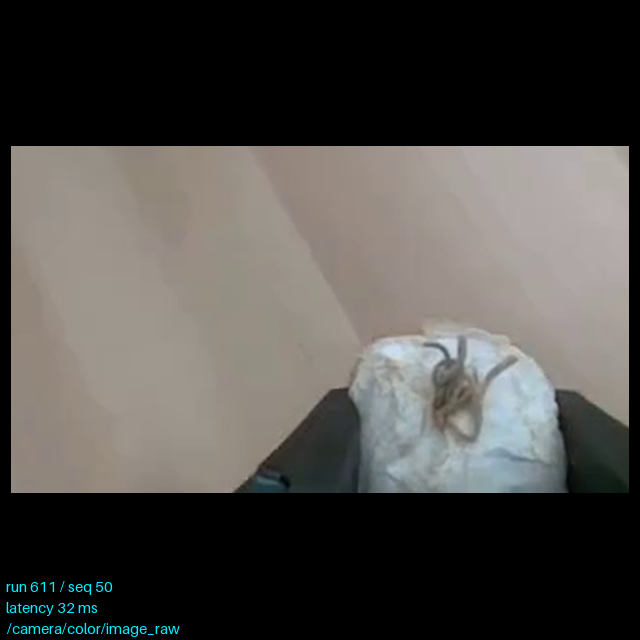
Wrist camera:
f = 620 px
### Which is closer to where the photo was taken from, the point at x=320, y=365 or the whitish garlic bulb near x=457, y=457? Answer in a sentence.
The whitish garlic bulb near x=457, y=457 is closer.

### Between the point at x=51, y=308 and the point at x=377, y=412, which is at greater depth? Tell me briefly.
The point at x=51, y=308.

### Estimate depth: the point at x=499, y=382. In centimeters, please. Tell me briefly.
Roughly 9.2cm from the viewpoint.

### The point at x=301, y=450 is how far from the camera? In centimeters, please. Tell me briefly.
Roughly 8.2cm.

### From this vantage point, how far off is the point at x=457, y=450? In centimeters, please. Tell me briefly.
Around 8.6cm.

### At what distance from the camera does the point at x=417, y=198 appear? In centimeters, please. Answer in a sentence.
The camera is 18.7cm from the point at x=417, y=198.

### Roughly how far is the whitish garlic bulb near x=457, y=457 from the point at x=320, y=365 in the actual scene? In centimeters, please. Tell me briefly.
About 10.7cm.

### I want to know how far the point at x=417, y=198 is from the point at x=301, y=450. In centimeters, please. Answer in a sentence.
I get 12.3cm.

